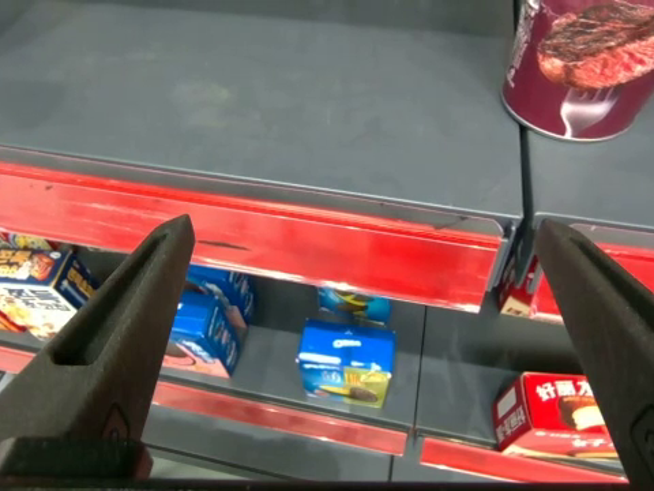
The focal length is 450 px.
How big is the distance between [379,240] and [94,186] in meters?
0.145

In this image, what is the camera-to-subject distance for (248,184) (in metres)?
0.215

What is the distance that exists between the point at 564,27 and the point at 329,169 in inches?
4.63

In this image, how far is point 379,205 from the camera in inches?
8.00

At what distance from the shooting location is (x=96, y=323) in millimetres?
85

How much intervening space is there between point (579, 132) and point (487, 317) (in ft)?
1.418

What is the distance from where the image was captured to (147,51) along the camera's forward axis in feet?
0.919

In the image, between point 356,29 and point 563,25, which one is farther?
point 356,29

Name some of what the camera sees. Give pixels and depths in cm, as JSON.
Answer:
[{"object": "red edge strip", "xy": [309, 246], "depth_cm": 21.7}]

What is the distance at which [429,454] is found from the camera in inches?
21.91

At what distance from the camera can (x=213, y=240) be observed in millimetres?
230

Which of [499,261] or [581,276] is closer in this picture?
[581,276]

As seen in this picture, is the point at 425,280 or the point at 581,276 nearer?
the point at 581,276

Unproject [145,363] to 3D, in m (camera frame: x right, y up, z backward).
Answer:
(-0.037, -0.024, -0.090)

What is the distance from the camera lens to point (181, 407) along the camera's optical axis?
0.616 m

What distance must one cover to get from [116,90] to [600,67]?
0.825 ft

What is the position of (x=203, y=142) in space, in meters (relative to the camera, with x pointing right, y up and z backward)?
(-0.064, 0.054, -0.232)

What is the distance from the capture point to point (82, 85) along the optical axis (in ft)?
0.867
